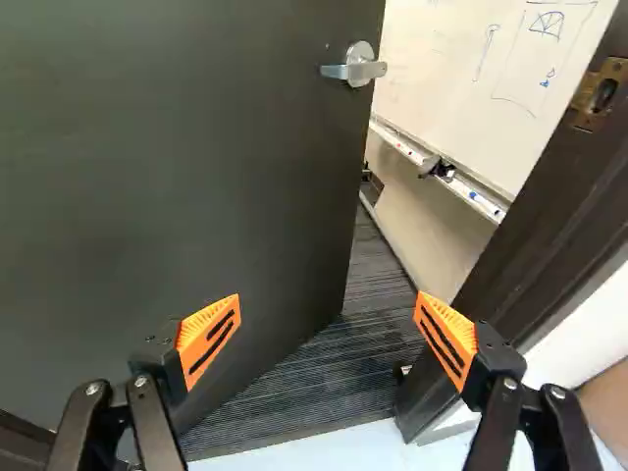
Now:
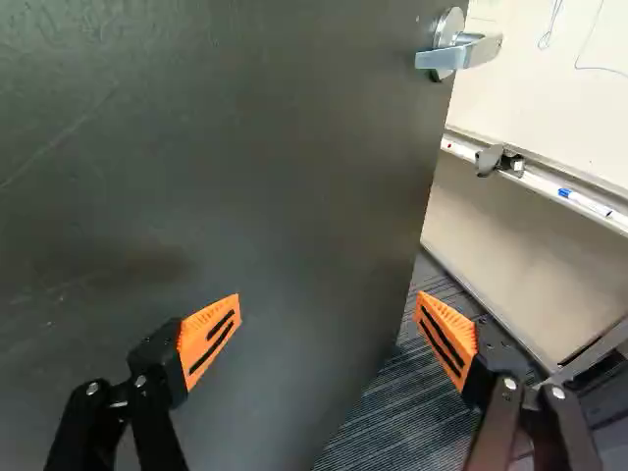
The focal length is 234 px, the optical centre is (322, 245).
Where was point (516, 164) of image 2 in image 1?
[449, 172]
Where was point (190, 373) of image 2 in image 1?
on the gripper
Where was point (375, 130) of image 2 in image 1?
[295, 108]
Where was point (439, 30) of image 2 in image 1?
[347, 54]
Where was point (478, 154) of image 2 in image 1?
[424, 160]
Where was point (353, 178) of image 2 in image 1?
[278, 135]
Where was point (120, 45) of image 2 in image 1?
[146, 39]
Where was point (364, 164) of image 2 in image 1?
[287, 129]
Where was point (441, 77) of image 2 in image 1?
[352, 86]
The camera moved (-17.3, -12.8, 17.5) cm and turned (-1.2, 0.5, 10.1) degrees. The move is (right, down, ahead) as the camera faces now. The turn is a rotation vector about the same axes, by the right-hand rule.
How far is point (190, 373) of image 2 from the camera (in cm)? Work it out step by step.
Same point in image 1: it moves with the camera, so can't triangulate
Depth ≈ 12.6 cm
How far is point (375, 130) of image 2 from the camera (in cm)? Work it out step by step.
Same point in image 1: (295, 108)
Lens distortion: small
Without the rotation = (295, 108) rotated by (1.2, -0.5, -10.1) degrees = (268, 108)
Parallax in x = 268 - 375 = -107 px
Pixels from centre = 268 - 322 = -54 px
Depth = (focal length × move right - pixels from centre × move ahead) / parallax = (234 × (-17.3) - (-54) × 17.5) / (-107) = (-4048.2 - (-945)) / (-107) = -3103.2 / (-107) = 29.0 cm
